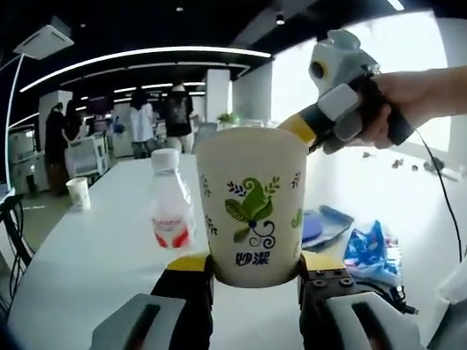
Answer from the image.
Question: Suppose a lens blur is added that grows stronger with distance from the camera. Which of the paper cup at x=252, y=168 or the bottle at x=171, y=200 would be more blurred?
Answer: the bottle

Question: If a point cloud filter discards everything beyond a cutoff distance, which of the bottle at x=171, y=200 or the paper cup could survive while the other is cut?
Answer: the paper cup

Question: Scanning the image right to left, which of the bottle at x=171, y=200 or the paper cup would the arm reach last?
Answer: the bottle

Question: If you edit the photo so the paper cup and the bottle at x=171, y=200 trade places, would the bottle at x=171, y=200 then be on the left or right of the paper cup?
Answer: right

